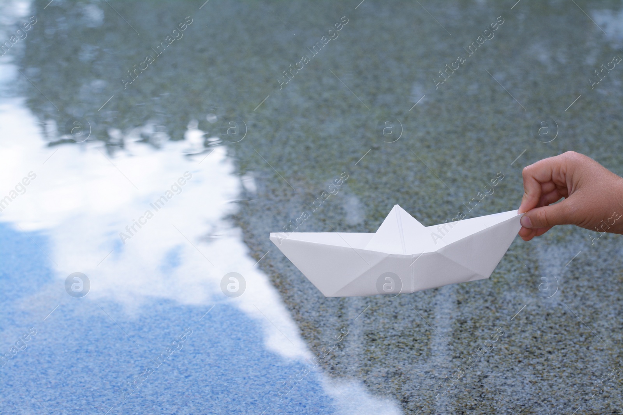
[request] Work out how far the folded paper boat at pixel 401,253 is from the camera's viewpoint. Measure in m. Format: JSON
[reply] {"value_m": 0.734}
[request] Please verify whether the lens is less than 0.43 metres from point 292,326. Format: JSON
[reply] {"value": false}
